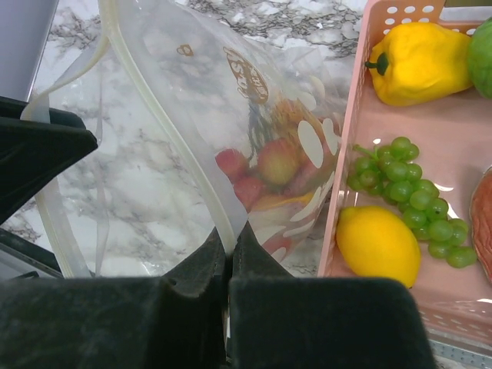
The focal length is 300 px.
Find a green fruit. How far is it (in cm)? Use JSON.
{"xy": [480, 45], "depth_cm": 23.7}
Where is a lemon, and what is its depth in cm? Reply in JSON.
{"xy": [378, 246], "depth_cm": 26.5}
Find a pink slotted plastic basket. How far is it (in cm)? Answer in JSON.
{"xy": [450, 128], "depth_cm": 31.0}
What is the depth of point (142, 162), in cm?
42.9
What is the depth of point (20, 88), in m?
0.547
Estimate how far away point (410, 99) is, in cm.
28.9
